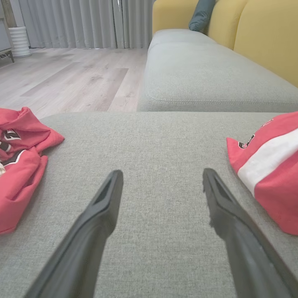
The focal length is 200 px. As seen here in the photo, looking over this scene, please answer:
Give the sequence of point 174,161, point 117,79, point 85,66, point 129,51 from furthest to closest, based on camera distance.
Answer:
point 129,51 → point 85,66 → point 117,79 → point 174,161

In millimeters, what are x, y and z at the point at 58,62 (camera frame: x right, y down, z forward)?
(-1090, -1050, 2551)

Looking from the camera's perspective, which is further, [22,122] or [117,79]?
[117,79]

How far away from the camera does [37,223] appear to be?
0.682ft

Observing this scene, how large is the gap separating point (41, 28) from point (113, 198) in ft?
13.757

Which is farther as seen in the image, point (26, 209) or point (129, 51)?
point (129, 51)

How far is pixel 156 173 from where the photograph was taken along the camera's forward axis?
0.257 m

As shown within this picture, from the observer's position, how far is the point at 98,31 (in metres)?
3.365

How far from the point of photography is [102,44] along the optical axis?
3.466 meters

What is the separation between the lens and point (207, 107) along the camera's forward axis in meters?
0.591

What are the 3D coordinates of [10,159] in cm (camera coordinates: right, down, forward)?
(-17.5, 1.4, 26.4)

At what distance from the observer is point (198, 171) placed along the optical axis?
0.255 m

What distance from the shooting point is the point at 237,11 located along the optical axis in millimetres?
1407

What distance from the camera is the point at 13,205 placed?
0.637ft

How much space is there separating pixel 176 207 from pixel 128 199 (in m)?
0.053

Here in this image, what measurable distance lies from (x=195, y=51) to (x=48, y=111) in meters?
0.971

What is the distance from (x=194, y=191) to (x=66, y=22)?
3.947m

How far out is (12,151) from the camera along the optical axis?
10.76 inches

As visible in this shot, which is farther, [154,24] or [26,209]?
[154,24]

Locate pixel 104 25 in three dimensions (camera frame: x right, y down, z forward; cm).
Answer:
(-70.4, -197.0, 331.7)

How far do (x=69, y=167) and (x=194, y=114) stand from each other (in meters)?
0.269

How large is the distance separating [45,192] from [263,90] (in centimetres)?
64.5

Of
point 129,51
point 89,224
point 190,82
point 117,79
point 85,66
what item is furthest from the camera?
point 129,51
